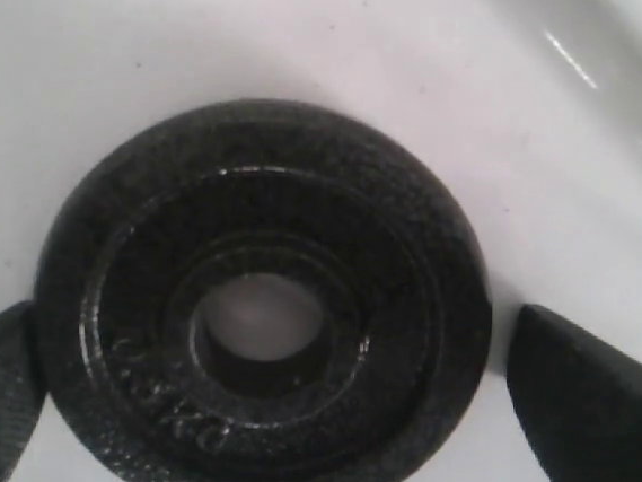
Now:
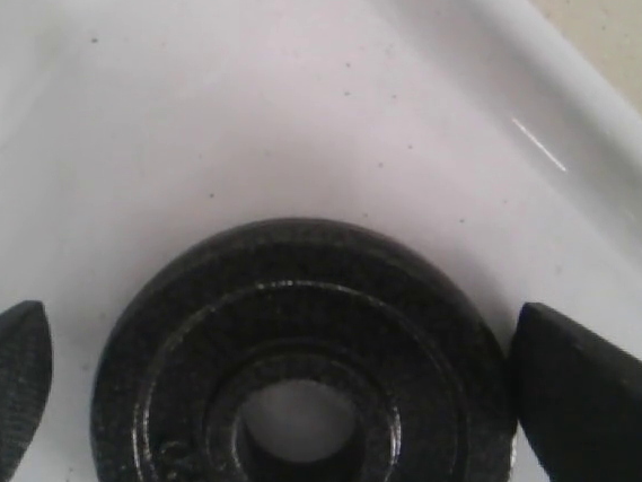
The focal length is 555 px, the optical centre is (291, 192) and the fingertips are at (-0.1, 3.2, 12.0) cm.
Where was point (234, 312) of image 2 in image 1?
[193, 201]
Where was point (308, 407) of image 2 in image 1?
[272, 302]
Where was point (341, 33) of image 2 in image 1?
out of view
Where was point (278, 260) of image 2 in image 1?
[242, 143]
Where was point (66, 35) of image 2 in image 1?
out of view
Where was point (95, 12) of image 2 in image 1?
out of view
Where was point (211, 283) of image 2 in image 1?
[167, 168]
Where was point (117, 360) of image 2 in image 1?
[61, 252]
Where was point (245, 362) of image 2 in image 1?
[204, 255]
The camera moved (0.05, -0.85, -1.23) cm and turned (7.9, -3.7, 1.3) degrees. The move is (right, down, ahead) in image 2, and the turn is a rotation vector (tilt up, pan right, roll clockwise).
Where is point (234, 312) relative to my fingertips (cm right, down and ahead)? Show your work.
Same point in image 1: (193, 201)
Lens distortion: small
Without the rotation = (193, 201) rotated by (-7.9, 3.7, -1.3) degrees = (230, 280)
Parallax in y = 280 − 312 = -32 px
Pixels from centre = 280 − 192 = 88 px
Depth = (focal length × move down − pixels from centre × move ahead) / parallax = (555 × (-0.85) − 88 × (-1.23)) / (-32) = (-471.75 − (-108.24)) / (-32) = -363.51 / (-32) = 11.4 cm
Right of the camera = (x − centre x) × depth / focal length = (234 − 291) × 11.4 / 555 = -1.2 cm
Down from the camera = (y − centre y) × depth / focal length = (312 − 192) × 11.4 / 555 = 2.5 cm
From the fingertips = (right, down, depth) − fingertips = (-1.2, 2.5, 11.4) − (-0.1, 3.2, 12.0) = (-1.1, -0.7, -0.6) cm
Between the fingers? yes
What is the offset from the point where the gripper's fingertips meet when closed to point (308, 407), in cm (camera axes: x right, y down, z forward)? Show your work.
Same point in image 1: (272, 302)
Lens distortion: small, but the parallax is too slight for a reliable depth
Depth by eye ≈ 12.6 cm
Right of the camera = (x − centre x) × depth / focal length = (308 − 291) × 12.6 / 555 = 0.4 cm
Down from the camera = (y − centre y) × depth / focal length = (407 − 192) × 12.6 / 555 = 4.9 cm
From the fingertips = (right, down, depth) − fingertips = (0.4, 4.9, 12.6) − (-0.1, 3.2, 12.0) = (0.5, 1.7, 0.6) cm
Between the fingers? maybe
